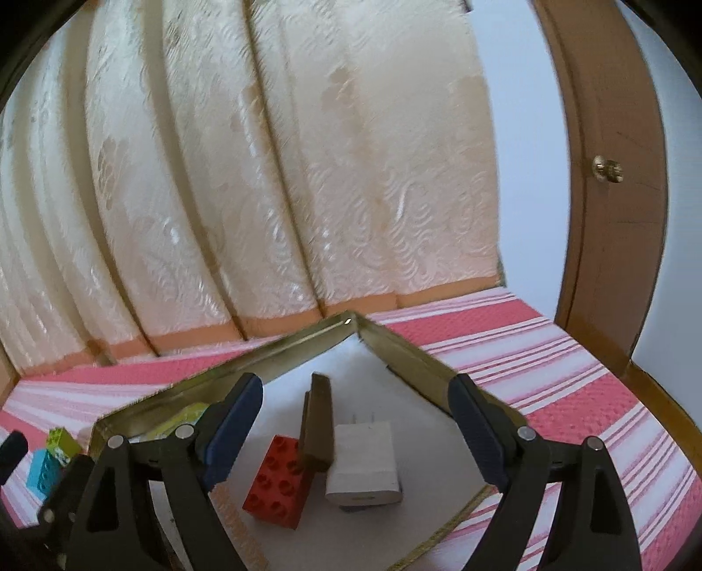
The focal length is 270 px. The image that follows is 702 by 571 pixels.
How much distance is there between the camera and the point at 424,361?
194mm

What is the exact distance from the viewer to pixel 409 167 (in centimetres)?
25.6

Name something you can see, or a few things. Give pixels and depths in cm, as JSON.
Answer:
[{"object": "slim brown wooden comb", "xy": [318, 429], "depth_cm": 14.7}, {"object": "gold-rimmed tin tray", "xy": [396, 347], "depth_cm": 22.2}, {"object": "red building brick", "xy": [278, 481], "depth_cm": 13.5}, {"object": "white plug charger", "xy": [364, 458], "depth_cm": 12.8}]

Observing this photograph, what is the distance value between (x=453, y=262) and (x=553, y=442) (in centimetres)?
29.5

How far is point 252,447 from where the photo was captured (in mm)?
181

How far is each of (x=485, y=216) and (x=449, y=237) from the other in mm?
58

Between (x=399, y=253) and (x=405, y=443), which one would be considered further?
(x=399, y=253)

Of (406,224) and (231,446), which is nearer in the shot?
(231,446)

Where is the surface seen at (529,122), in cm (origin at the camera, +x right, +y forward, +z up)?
(29.9, 30.7, 30.5)

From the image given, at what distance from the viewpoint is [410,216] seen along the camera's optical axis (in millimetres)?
288

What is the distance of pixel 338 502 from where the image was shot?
118 millimetres

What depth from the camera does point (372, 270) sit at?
31.0 cm

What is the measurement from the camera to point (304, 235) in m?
0.279

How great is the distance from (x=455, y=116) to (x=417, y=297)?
0.231 meters

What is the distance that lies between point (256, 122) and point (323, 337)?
0.224 meters

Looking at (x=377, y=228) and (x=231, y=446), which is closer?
(x=231, y=446)

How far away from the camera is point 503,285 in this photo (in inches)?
14.55

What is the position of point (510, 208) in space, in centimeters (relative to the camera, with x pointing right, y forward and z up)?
(26.3, 37.6, 15.7)
